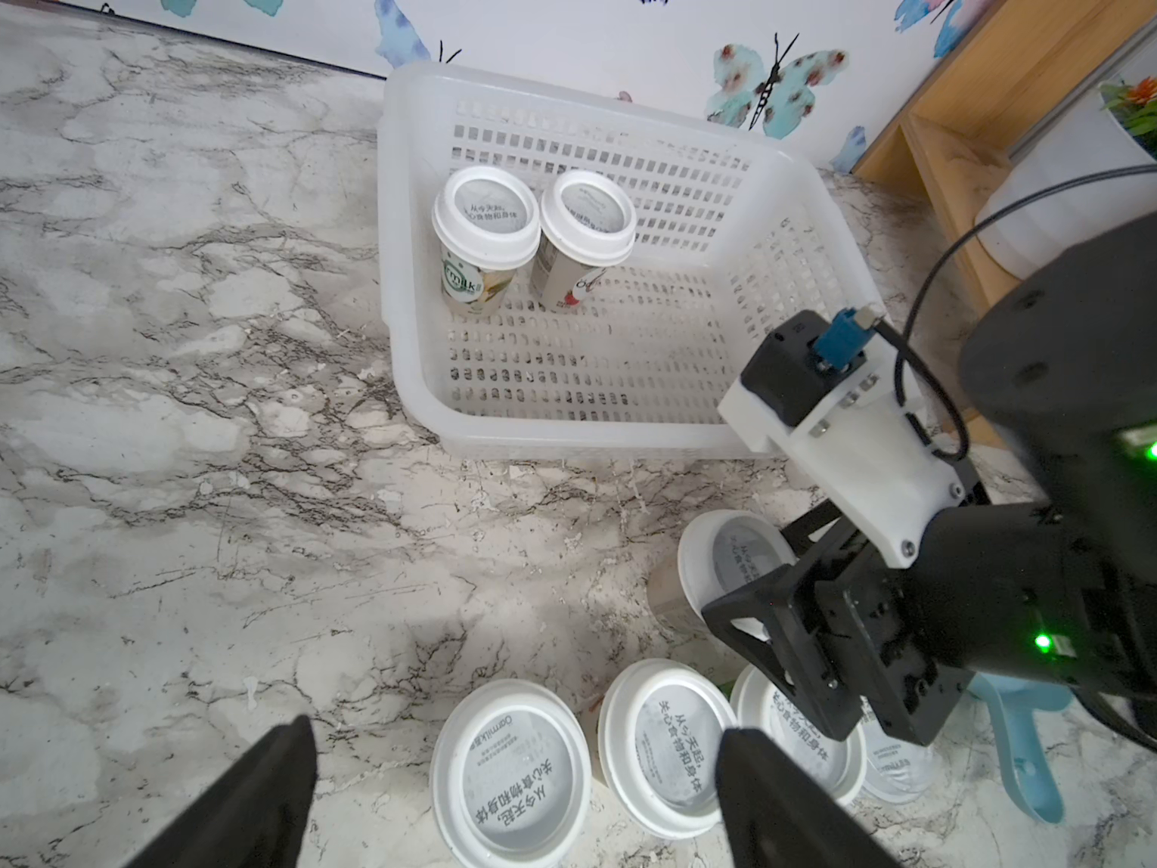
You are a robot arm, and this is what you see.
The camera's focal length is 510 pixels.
Is the yogurt jar @ (485, 209) less than 10cm wide?
yes
The spot occupied by the yogurt jar @ (485, 209) is where the white basket @ (606, 379) needs to end up; what move in the camera's left/right, up/down and forward/back directions gets it there? I need it in centimetres. Count right and down and forward as positive.
[-9.3, -9.6, -6.7]
